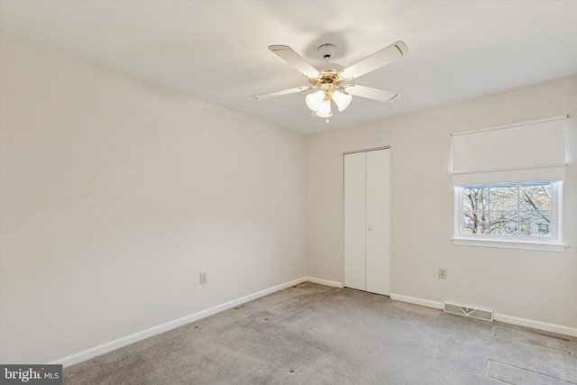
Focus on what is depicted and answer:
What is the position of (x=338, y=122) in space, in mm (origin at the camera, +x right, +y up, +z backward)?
(691, 971, -3898)

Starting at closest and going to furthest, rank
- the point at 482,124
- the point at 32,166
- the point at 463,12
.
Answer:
the point at 463,12 → the point at 32,166 → the point at 482,124

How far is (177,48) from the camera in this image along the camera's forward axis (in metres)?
2.08

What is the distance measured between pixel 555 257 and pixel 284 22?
3.13m

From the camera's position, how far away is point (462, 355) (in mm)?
2242

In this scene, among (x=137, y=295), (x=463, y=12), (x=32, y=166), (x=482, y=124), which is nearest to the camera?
(x=463, y=12)

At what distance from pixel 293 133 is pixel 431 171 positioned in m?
2.02

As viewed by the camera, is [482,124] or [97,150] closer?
[97,150]

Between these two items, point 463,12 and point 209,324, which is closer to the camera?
point 463,12

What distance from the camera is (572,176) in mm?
2549

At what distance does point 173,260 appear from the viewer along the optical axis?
2803mm

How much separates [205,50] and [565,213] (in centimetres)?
343

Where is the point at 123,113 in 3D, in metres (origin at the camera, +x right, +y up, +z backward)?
(-1.45, 0.70, -2.48)

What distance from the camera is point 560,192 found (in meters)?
2.63

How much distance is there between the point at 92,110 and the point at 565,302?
446cm

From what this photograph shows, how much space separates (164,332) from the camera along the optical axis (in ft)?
8.77

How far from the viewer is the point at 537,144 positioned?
270 cm

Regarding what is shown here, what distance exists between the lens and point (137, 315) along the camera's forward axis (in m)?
2.52

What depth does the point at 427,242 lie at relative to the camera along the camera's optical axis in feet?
11.0

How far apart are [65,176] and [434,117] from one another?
3.69 meters

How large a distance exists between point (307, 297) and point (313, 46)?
9.65 feet

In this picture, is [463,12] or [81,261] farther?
[81,261]

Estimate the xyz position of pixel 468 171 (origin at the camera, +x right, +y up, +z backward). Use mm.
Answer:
(1955, 225, -3070)
